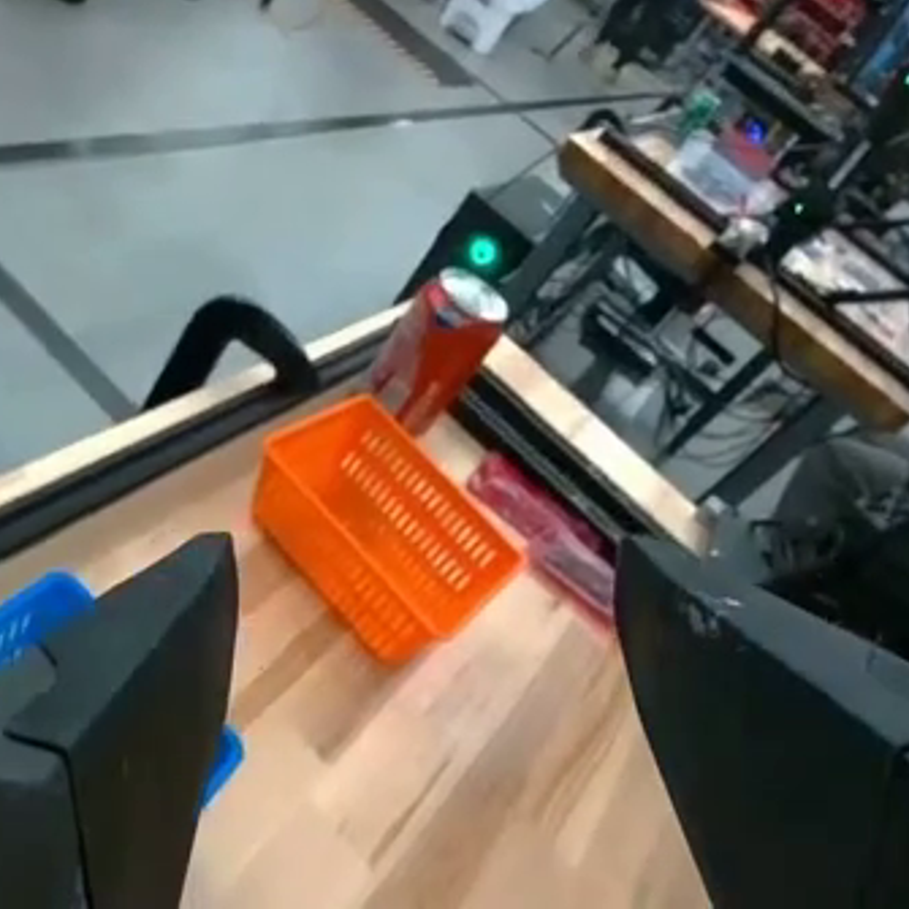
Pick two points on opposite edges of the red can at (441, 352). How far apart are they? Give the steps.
Real size: about 6.6 cm
Edge pixels: (396, 322), (473, 373)
Apparent size = sqrt((473 - 396)^2 + (373 - 322)^2) = 92 px
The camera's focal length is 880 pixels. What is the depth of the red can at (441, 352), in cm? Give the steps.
Distance = focal length * real size / apparent size = 880 * 6.6 / 92 = 63.1 cm
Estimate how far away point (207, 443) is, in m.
0.553
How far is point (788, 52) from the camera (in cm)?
295.1
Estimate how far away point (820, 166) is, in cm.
154.7
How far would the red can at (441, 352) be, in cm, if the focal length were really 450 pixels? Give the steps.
Distance = focal length * real size / apparent size = 450 * 6.6 / 92 = 32.3 cm
